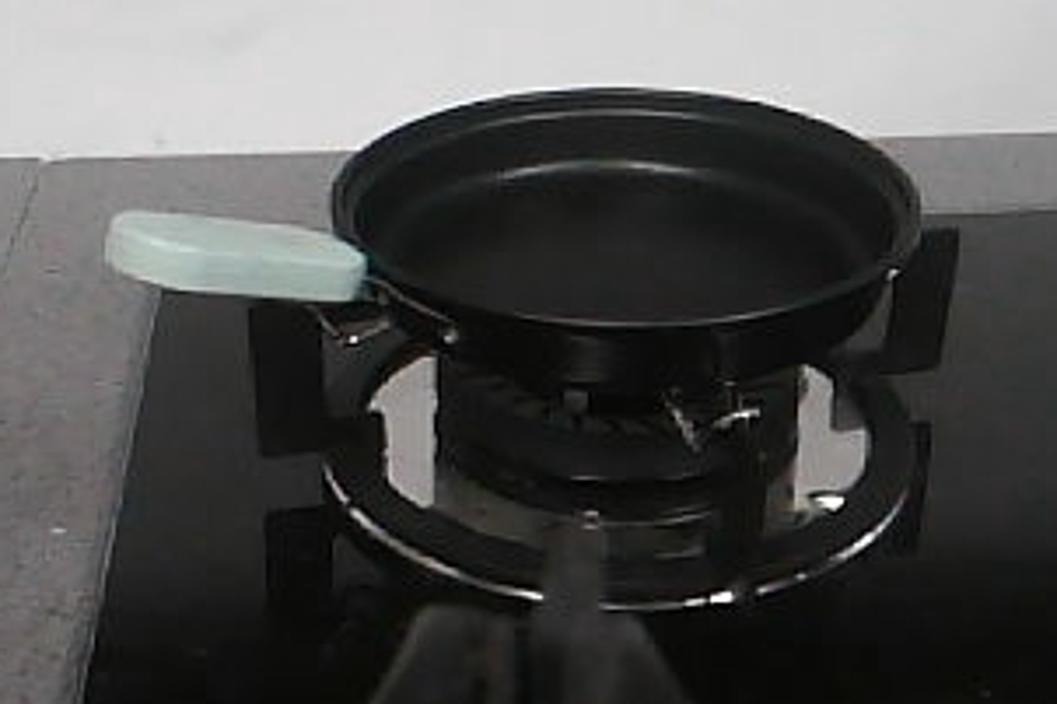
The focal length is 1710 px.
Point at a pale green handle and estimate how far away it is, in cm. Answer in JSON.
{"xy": [180, 253], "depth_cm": 38.4}
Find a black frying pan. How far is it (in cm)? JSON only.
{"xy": [600, 236], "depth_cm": 53.3}
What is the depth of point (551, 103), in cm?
55.6
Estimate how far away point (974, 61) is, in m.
0.777
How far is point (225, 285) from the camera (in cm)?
39.5
